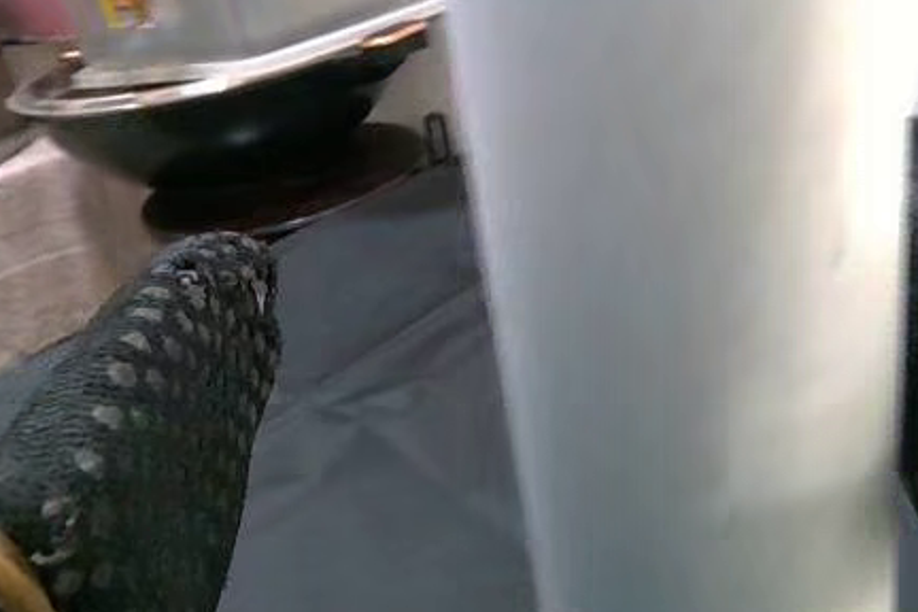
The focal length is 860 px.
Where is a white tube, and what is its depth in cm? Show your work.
Location: (685, 137)
Opposite edges: (477, 203), (902, 140)
Size in pixels = sqrt((902 - 477)^2 + (203 - 140)^2) = 430 px
Real size ≈ 3.6 cm
Distance = focal length * real size / size in pixels = 860 * 3.6 / 430 = 7.2 cm
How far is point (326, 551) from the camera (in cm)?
28.8
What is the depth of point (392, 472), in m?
0.33
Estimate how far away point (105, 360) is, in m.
0.07
